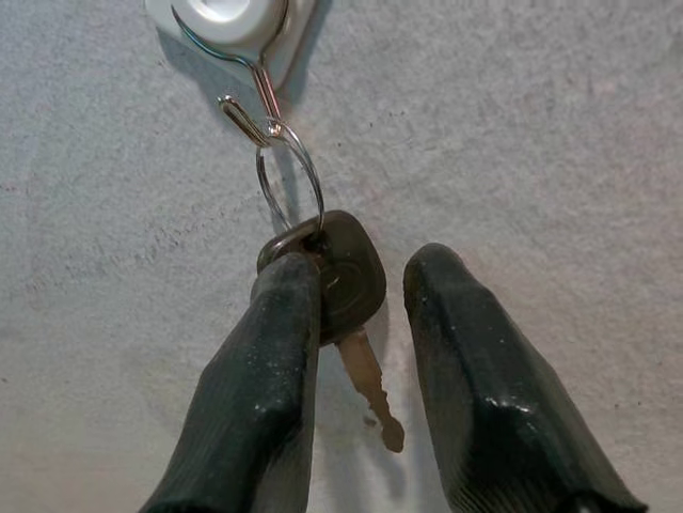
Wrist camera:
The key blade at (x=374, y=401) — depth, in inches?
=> 5.3 in.
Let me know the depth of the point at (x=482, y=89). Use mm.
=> 92 mm.
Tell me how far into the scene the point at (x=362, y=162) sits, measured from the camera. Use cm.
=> 10.8 cm.
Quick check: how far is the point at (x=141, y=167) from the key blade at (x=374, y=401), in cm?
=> 10.3 cm.
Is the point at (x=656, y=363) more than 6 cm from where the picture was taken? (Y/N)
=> Y.
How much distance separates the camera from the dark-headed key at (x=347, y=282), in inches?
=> 4.6 in.
